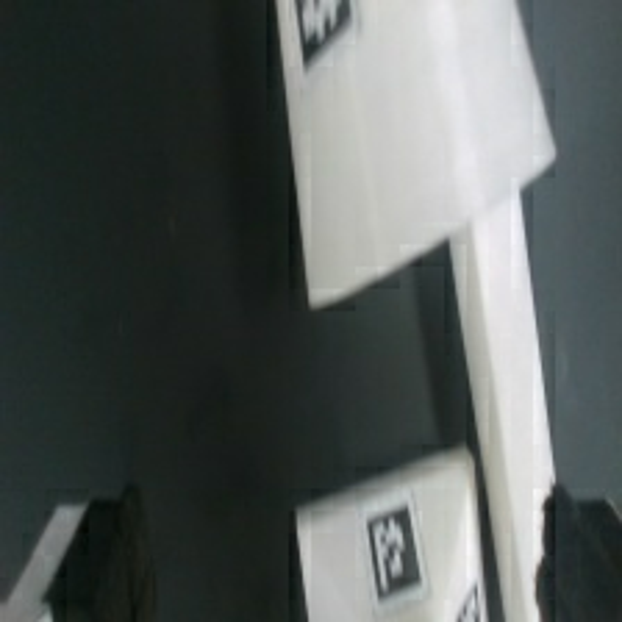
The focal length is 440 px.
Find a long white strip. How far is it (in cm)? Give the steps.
Pixel: (490, 265)
Edges: (475, 414), (546, 405)
Apparent size = sqrt((546 - 475)**2 + (414 - 405)**2) = 72 px
Physical size ~ 3.1 cm
Depth = focal length * physical size / apparent size = 440 * 3.1 / 72 = 18.9 cm
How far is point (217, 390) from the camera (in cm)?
21.1
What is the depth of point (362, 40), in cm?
12.9
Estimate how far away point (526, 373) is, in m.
0.185
